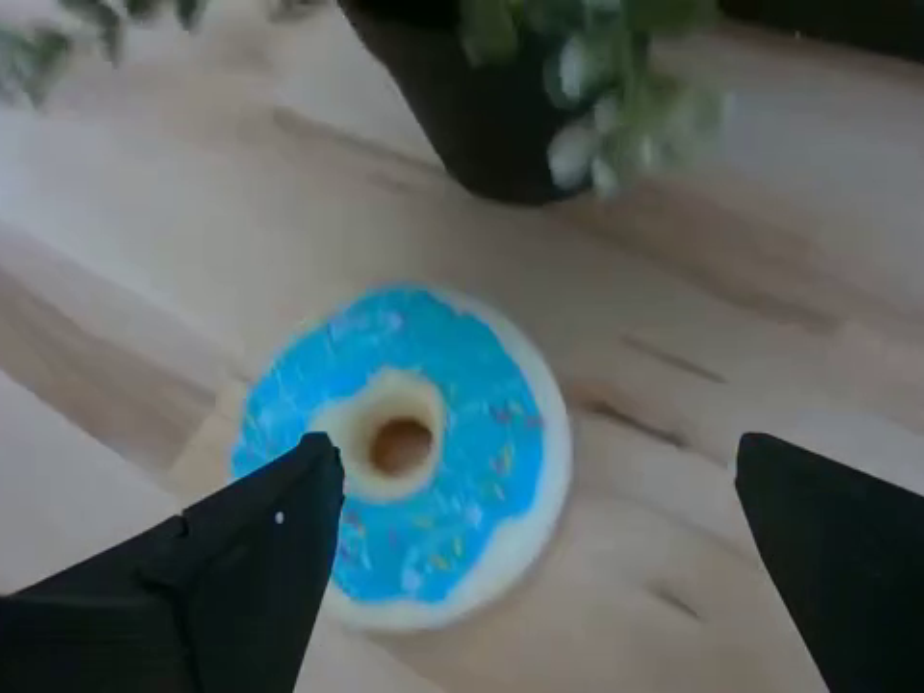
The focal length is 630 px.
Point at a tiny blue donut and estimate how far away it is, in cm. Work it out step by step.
Position in the image: (418, 359)
Edge pixels: (324, 323), (505, 586)
Span in the image = √((505 − 324)² + (586 − 323)²) = 319 px
Actual span ≈ 7.6 cm
Distance from the camera = focal length × actual span ÷ span in the image = 630 × 7.6 ÷ 319 = 15.0 cm
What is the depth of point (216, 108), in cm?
23.7
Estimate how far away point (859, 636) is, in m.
0.078
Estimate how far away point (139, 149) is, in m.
0.236
